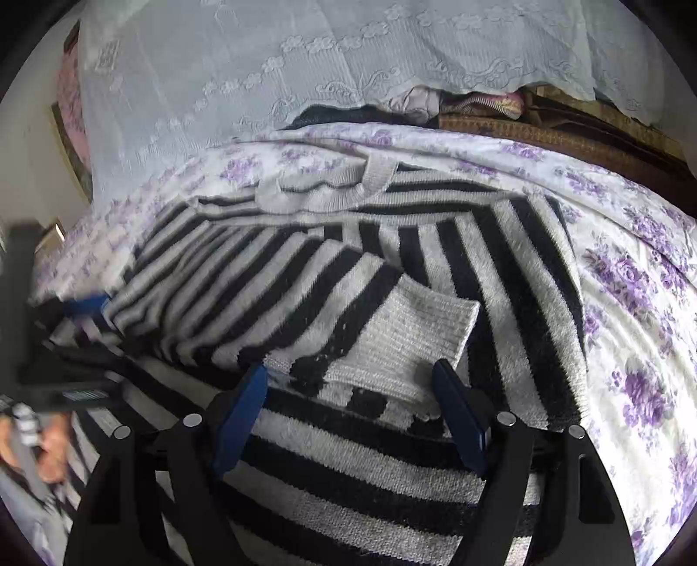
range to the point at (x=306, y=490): 93 mm
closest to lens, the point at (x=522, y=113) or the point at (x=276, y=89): the point at (x=522, y=113)
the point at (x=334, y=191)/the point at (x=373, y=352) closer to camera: the point at (x=373, y=352)
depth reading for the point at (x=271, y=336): 137 mm
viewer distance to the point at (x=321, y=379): 121 mm
